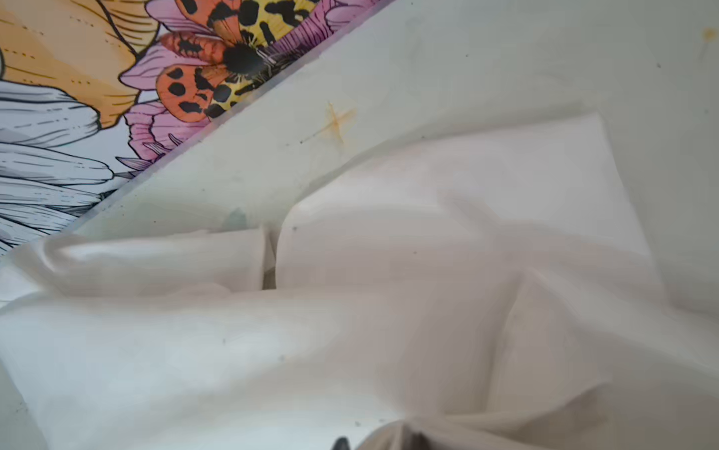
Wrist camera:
Between point 104,327 and point 93,64, which is nearer the lens? Reply in plain English.
Point 104,327 is closer.
Who's farther from the camera here, point 501,152 or point 440,120? Reply in plain English.
Point 440,120 is more distant.
what depth is point 688,265 at
[metres] Reply in plain English.
The camera is 0.136 m from point 688,265.
In this image, which is closer: point 717,187 or point 92,154? Reply in plain English.
Looks like point 717,187.
Now find how far point 717,187 is from point 440,120. [metres] Reply in plain English.
They're about 0.130 m apart.
From point 688,265, how far is point 93,64, in metres? Reply in plain English.
They're about 0.346 m apart.
Find the distance between point 104,327 and point 92,154. [metres] Reply in plain English.
About 0.183 m apart.
